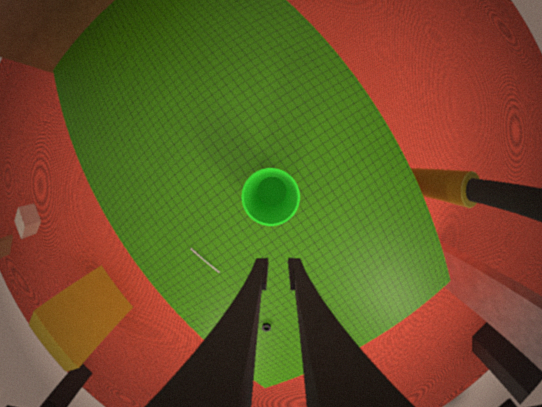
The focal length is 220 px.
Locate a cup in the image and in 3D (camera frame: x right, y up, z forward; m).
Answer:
(270,197), at (-0.001, 0.011, 0.390)

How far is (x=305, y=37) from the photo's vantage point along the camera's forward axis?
33.9 centimetres

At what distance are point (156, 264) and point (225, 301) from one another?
174mm

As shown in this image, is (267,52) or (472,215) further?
(472,215)

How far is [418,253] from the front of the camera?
40.5 centimetres

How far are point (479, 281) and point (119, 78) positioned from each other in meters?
1.621

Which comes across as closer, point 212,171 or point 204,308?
point 212,171

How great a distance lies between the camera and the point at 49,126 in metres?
1.041

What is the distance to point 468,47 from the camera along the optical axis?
84.9 cm

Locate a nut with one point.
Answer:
(266, 325)

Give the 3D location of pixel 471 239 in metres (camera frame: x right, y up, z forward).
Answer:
(1.478, -0.268, 1.097)

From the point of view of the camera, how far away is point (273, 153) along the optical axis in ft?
1.249

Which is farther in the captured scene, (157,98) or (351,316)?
(351,316)

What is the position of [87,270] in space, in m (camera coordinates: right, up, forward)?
(-1.452, -0.521, 1.221)

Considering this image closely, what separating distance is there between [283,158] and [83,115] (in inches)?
20.47

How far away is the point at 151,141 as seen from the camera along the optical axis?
1.252 feet

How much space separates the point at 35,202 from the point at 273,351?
2.336m

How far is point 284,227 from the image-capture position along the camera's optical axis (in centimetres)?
40.2

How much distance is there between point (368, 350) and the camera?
1258 mm
